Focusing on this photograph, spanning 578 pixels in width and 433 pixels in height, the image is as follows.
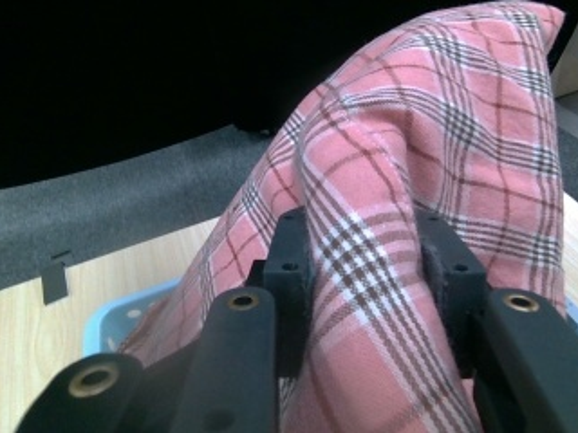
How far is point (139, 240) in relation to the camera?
1.297m

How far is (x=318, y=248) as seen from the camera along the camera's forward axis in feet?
0.280

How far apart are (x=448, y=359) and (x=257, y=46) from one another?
1.291 m

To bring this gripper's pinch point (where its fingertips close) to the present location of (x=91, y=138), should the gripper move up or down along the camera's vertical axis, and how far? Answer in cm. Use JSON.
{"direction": "up", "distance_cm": 25.5}

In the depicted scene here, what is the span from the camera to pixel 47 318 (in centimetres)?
37.7

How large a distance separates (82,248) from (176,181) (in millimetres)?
374

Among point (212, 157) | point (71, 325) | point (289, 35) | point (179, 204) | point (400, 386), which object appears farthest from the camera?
point (212, 157)

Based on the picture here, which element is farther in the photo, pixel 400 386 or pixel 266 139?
pixel 266 139

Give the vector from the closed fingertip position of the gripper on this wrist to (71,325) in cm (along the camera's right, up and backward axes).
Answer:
(-21.3, -9.2, -25.8)

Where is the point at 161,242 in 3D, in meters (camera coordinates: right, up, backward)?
(-0.132, -0.027, -0.424)

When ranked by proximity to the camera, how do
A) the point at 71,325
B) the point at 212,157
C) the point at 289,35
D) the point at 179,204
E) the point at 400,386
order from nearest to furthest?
the point at 400,386, the point at 71,325, the point at 289,35, the point at 179,204, the point at 212,157

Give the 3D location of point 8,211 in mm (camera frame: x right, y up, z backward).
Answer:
(-984, 16, -1462)

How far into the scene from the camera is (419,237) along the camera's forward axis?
0.279ft

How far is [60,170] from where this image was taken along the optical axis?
4.456 feet

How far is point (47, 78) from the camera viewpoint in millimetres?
1105

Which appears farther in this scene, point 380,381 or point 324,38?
point 324,38

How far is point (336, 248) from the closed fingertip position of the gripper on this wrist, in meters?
0.030

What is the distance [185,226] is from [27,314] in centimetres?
94.0

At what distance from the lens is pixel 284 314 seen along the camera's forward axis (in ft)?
0.257

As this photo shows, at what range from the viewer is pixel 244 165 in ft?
4.890

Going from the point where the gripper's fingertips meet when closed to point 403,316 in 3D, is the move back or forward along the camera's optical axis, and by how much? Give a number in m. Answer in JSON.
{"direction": "back", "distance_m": 0.039}

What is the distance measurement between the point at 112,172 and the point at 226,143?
0.437m

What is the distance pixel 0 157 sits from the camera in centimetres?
125.3

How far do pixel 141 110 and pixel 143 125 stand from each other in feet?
0.188

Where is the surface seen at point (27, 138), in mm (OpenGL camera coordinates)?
(-769, 233, -1224)

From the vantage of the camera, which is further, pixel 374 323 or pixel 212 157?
pixel 212 157

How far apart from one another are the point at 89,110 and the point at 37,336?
3.345 feet
